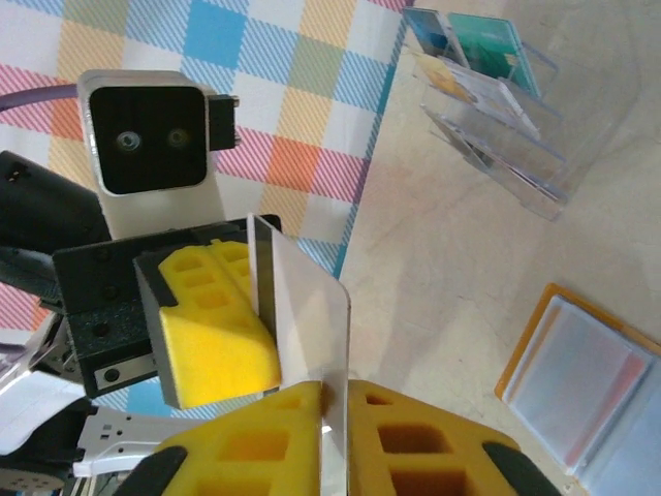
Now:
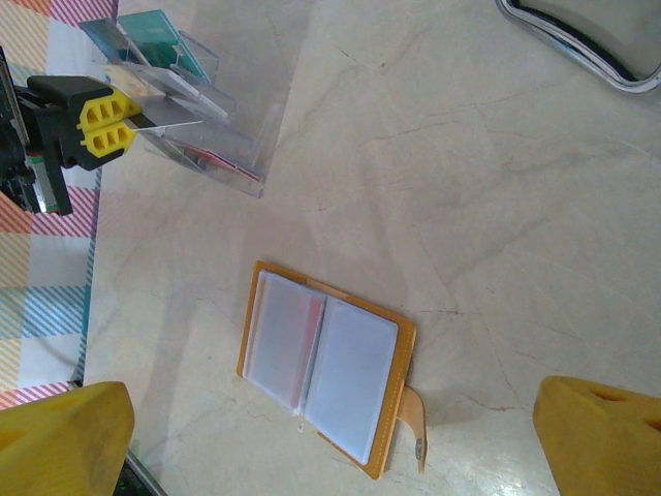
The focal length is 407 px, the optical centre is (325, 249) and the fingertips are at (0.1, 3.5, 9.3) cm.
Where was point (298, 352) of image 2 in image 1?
[593, 408]
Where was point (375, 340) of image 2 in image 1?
out of view
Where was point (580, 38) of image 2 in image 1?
out of view
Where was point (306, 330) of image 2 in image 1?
[611, 387]
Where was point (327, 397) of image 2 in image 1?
[621, 477]
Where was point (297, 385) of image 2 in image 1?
[581, 443]
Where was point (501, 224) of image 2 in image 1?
out of view
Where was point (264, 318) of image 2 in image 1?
[548, 350]
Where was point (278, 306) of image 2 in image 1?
[573, 343]
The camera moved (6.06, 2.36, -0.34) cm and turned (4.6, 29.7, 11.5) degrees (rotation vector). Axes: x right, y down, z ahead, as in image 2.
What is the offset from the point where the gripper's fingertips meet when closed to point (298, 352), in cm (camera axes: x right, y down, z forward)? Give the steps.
Same point in image 1: (593, 408)
Lens distortion: small
With the camera's turn undone = (593, 408) rotated by (-4.6, -29.7, -11.5) degrees = (379, 385)
Disparity in x = 379 - 298 = 81 px
Pixels from centre = 379 - 325 = 54 px
Depth = (focal length · move right - pixels from centre · move ahead) / disparity = (407 · 6.06 - 54 · (-0.34)) / 81 = (2466.42 - (-18.36)) / 81 = 2484.78 / 81 = 30.7 cm
Right of the camera = (x - centre x) · depth / focal length = (298 - 325) · 30.7 / 407 = -2.0 cm
Down from the camera = (y - centre y) · depth / focal length = (352 - 249) · 30.7 / 407 = 7.8 cm
Offset = (right, down, depth) - fingertips = (-2.0, 7.8, 30.7) - (0.1, 3.5, 9.3) = (-2.1, 4.3, 21.4) cm
Between the fingers? no
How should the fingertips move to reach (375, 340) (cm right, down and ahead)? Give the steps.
Same point in image 1: out of view, so can't triangulate
Depth by eye ≈ 25.9 cm
Right of the camera = (x - centre x) · depth / focal length = (375 - 325) · 25.9 / 407 = 3.2 cm
Down from the camera = (y - centre y) · depth / focal length = (340 - 249) · 25.9 / 407 = 5.8 cm
Offset = (right, down, depth) - fingertips = (3.2, 5.8, 25.9) - (0.1, 3.5, 9.3) = (3.1, 2.3, 16.6) cm
Between the fingers? no
